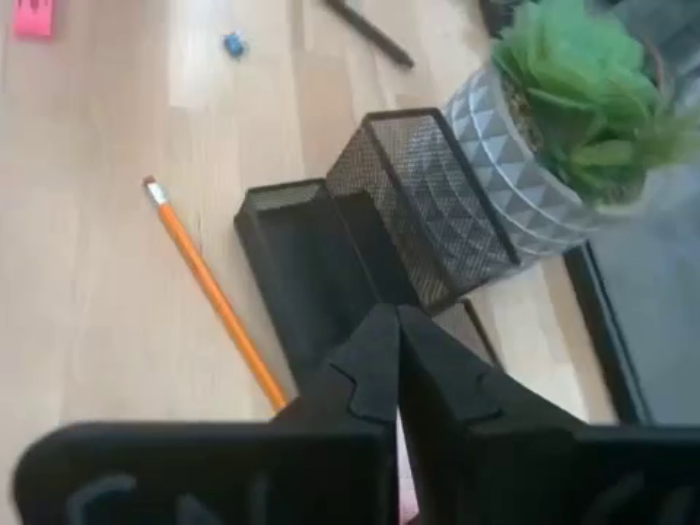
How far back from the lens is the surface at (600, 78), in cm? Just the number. 25
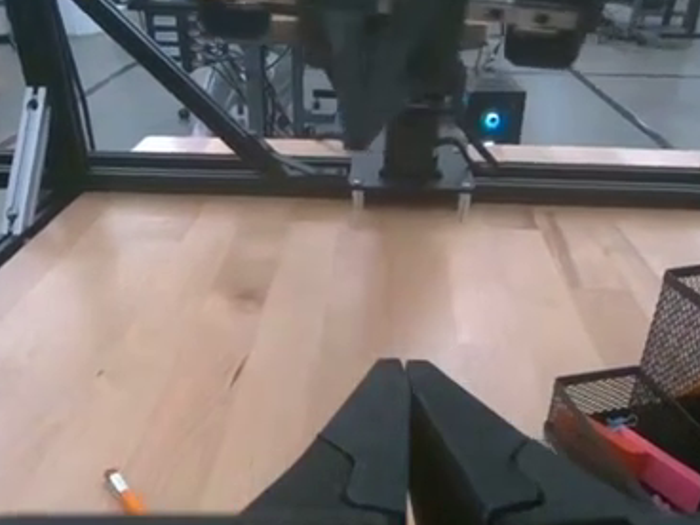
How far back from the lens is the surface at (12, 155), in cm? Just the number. 69
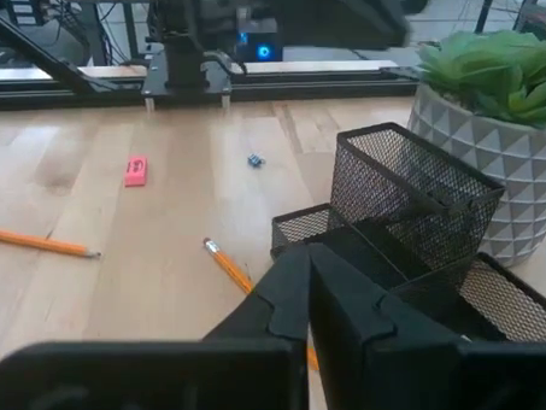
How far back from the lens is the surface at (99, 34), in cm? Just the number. 166
